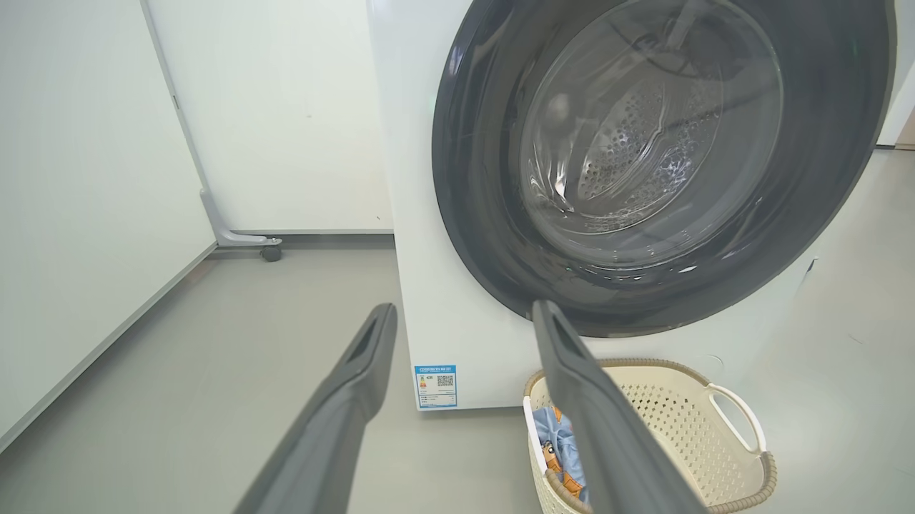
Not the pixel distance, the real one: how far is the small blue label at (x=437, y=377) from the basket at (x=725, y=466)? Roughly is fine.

around 16in

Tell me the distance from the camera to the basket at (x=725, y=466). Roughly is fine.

around 18in

